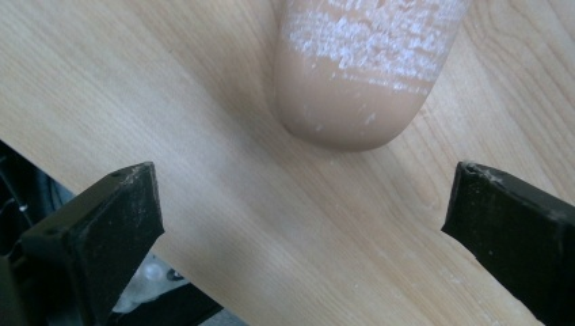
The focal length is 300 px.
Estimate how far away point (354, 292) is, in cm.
16.5
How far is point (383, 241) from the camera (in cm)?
15.2
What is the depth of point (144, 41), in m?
0.11
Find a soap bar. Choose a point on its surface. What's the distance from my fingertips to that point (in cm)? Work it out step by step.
Where the fingertips would meet: pixel (310, 180), depth ≈ 11.2 cm
Soap bar: pixel (366, 67), depth ≈ 9.2 cm
Forward = object depth - fingertip depth = 9.2 - 11.2 = -2.0 cm
Right of the fingertips ≈ 1.6 cm
Down from the fingertips ≈ -3.6 cm
Straight-line distance = √(forward² + right² + down²) = √((-2.0)² + 1.6² + (-3.6)²) = 4.4 cm
